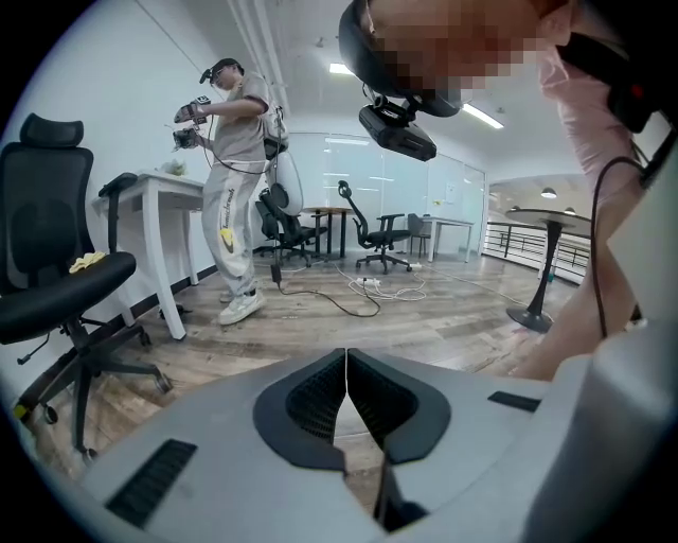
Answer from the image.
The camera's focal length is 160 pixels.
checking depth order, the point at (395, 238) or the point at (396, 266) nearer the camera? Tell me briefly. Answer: The point at (395, 238) is the nearer one.
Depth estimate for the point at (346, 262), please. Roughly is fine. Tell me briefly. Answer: About 2.2 meters from the camera.
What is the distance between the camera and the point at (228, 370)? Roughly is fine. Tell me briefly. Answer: It's 0.5 meters away.
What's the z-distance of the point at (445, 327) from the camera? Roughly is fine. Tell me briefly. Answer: The point at (445, 327) sits about 0.8 meters away.
